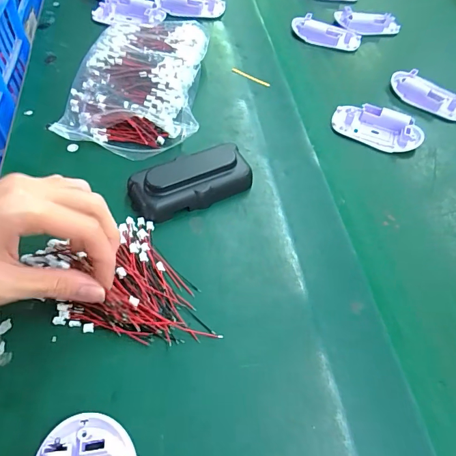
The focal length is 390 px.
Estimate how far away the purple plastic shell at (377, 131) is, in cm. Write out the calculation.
Edge pixels: (333, 113), (423, 142)
True span ≈ 10.4 cm
Span in the image = √((423 - 333)² + (142 - 113)²) = 95 px
Depth = focal length · true span / span in the image = 390 · 10.4 / 95 = 42.7 cm
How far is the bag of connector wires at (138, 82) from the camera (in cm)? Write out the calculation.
Edge pixels: (47, 129), (198, 129)
True span ≈ 16.2 cm
Span in the image = 198 - 47 = 151 px
Depth = focal length · true span / span in the image = 390 · 16.2 / 151 = 41.8 cm
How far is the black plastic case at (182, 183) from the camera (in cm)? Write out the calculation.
Edge pixels: (129, 202), (249, 164)
True span ≈ 11.0 cm
Span in the image = √((249 - 129)² + (202 - 164)²) = 126 px
Depth = focal length · true span / span in the image = 390 · 11.0 / 126 = 34.0 cm
